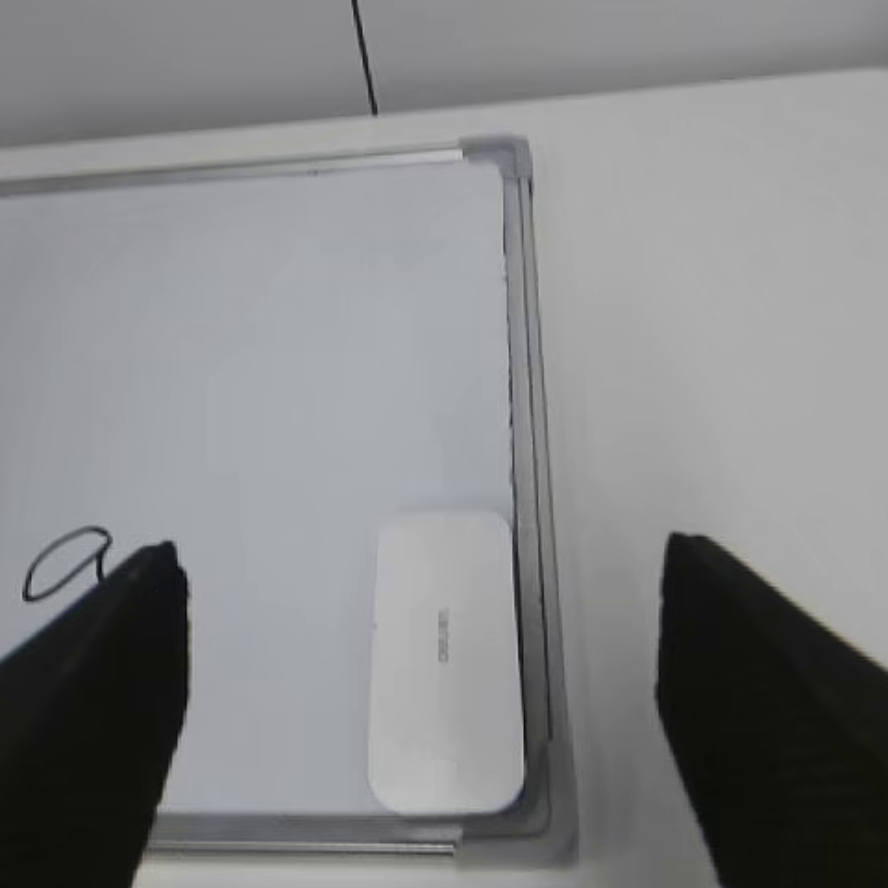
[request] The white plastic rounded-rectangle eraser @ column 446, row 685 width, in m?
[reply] I'd estimate 0.062 m.
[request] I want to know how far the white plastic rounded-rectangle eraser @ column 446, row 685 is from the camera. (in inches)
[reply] Around 14.7 in.
